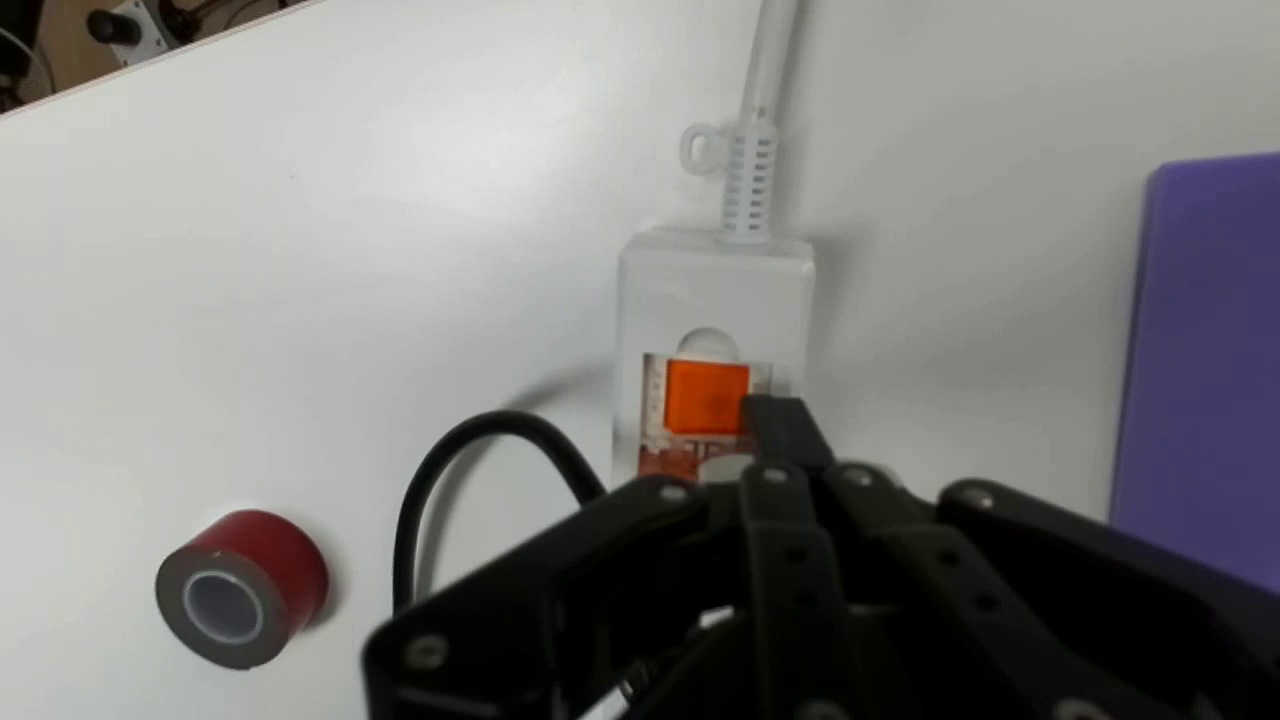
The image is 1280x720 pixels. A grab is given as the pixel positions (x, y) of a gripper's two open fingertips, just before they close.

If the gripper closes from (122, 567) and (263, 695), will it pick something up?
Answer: No

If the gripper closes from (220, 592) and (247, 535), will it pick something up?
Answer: No

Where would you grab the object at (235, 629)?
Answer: [[182, 507], [326, 644]]

